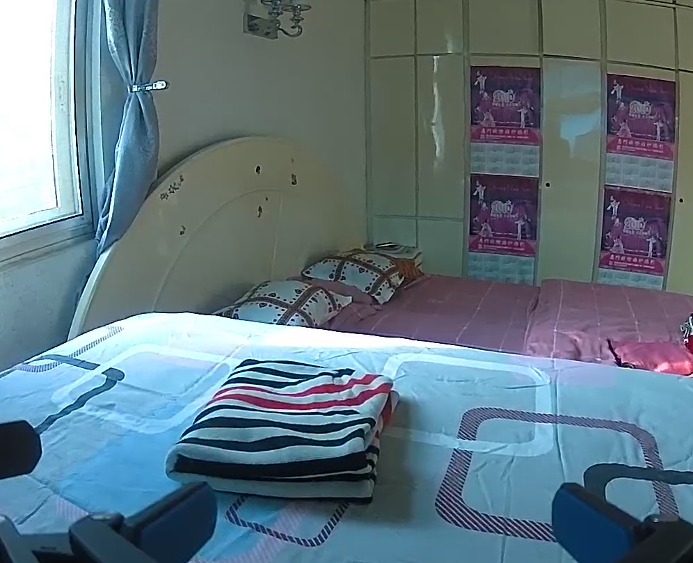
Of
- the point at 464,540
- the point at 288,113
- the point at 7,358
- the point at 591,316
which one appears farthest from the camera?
the point at 288,113

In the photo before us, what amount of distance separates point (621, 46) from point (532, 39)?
48.9 cm

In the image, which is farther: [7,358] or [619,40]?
[619,40]

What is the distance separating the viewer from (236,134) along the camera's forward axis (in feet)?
6.343

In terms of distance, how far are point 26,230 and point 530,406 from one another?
1244 mm

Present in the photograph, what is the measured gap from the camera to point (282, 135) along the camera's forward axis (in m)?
2.225

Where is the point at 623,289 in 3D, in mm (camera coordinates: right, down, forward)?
(1235, -2, 2117)

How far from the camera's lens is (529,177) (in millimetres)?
2730

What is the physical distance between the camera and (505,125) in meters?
2.711

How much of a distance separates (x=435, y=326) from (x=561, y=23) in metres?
1.896

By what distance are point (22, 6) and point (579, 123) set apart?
8.447 ft

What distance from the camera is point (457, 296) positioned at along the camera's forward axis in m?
2.210

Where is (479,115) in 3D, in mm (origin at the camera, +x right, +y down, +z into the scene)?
(717, -949, 2754)

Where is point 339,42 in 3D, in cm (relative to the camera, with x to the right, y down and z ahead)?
(-5.6, -129.5, 261.0)

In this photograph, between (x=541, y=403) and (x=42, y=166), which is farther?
(x=42, y=166)

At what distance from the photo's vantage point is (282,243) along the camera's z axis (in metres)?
2.192

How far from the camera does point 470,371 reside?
775 millimetres

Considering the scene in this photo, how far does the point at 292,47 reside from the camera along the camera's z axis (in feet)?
7.257

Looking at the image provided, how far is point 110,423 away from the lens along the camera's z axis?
641 mm

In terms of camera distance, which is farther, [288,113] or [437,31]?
[437,31]

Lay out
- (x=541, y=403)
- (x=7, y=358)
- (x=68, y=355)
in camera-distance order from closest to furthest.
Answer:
(x=541, y=403) → (x=68, y=355) → (x=7, y=358)

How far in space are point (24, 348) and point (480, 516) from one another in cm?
119.6

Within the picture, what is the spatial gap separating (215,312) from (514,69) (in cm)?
205.9
